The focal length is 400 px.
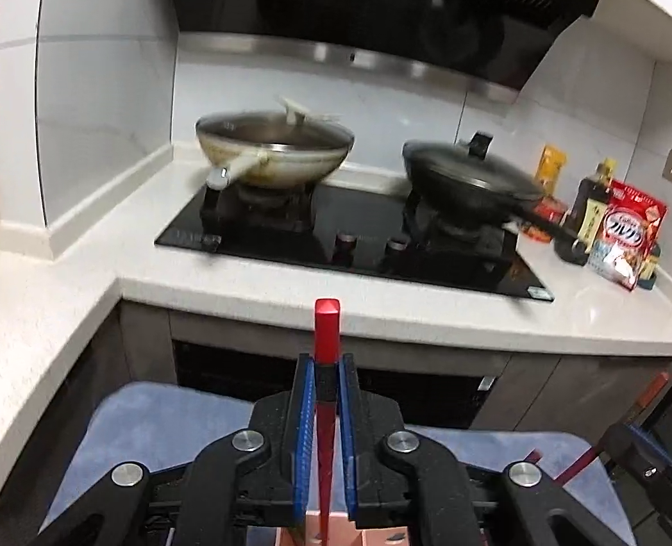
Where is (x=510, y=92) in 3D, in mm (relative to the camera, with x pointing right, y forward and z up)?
(462, 889, 471)

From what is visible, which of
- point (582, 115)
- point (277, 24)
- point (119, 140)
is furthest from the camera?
point (582, 115)

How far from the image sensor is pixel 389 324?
0.591m

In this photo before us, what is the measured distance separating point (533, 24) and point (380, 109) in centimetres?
46.9

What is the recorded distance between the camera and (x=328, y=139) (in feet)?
2.390

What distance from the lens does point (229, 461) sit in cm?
7.1

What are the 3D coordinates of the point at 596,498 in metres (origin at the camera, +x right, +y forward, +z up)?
(0.360, 0.390, -0.314)

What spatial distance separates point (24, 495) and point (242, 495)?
0.461 metres

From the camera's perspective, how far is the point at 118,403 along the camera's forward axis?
1.371ft

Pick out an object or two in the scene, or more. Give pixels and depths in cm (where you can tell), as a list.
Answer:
- red chopstick (326, 352)
- blue mat (120, 423): 39.3 cm
- desk (4, 307): 41.6 cm
- stove (325, 231): 78.3 cm

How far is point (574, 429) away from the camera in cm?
79.7

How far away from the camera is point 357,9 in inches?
29.16

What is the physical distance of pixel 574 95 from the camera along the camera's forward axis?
0.934 metres

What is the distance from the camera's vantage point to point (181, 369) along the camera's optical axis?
66.3 centimetres

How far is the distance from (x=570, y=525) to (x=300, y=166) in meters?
0.672

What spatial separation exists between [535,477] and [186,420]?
1.451ft

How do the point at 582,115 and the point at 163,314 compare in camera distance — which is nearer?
the point at 163,314

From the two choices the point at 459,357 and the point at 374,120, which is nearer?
the point at 459,357
